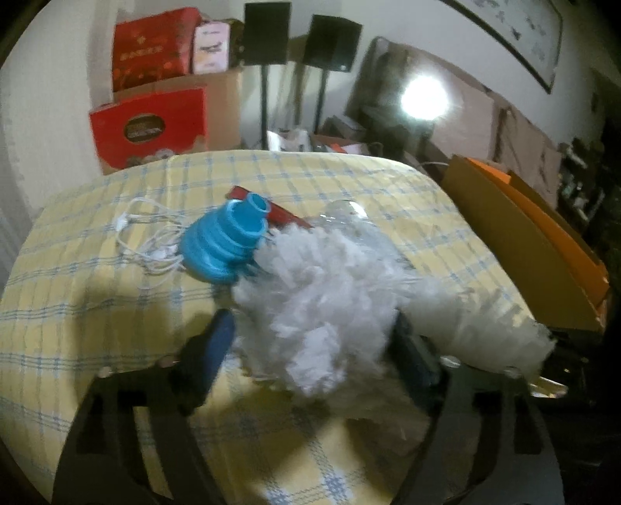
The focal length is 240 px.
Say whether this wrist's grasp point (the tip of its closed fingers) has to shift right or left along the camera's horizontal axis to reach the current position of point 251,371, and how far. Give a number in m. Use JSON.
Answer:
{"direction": "left", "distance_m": 0.031}

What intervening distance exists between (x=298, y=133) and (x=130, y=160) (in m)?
0.48

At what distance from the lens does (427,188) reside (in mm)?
307

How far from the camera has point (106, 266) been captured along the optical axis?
147mm

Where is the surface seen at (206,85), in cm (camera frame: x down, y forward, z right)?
(-41.9, 46.6, -26.0)

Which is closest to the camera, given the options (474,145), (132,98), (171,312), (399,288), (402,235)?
(399,288)

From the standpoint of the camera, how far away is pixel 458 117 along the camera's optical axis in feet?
2.37

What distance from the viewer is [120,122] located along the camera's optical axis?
14.83 inches

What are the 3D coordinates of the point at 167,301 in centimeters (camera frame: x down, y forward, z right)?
(3.5, 14.0, -9.6)

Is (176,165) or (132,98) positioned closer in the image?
(176,165)

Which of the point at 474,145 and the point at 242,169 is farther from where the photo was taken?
the point at 474,145

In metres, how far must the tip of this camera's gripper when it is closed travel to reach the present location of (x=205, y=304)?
0.07

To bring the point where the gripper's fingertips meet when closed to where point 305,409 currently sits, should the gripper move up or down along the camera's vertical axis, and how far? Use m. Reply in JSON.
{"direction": "down", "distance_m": 0.052}

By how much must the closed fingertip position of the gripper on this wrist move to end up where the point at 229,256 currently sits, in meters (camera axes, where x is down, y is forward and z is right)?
(-0.030, 0.016, -0.050)

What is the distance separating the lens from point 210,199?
0.22m

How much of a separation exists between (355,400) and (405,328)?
40mm

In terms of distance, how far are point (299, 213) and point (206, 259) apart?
10.8 centimetres

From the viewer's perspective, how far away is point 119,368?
99 millimetres

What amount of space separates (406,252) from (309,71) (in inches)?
38.07

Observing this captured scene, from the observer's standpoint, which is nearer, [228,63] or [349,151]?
[228,63]

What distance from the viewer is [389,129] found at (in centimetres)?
65.0

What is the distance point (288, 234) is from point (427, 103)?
668 mm

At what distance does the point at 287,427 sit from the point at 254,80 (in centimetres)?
101.3

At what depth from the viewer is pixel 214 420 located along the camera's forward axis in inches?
3.79

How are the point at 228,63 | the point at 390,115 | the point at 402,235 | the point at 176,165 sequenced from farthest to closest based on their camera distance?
the point at 390,115, the point at 228,63, the point at 176,165, the point at 402,235

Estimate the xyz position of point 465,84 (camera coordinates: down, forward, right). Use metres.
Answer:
(-0.724, 0.687, 0.690)

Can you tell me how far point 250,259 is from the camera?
0.15 metres
